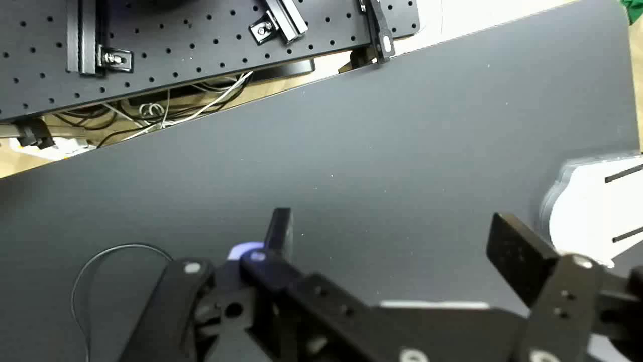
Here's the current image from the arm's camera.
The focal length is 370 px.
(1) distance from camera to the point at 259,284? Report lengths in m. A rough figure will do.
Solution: 0.10 meters.
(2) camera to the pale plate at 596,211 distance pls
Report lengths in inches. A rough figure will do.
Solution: 24 inches.
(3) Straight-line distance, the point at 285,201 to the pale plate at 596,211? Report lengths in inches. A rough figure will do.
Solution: 20 inches.
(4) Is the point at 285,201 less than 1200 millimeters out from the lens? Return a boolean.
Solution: True
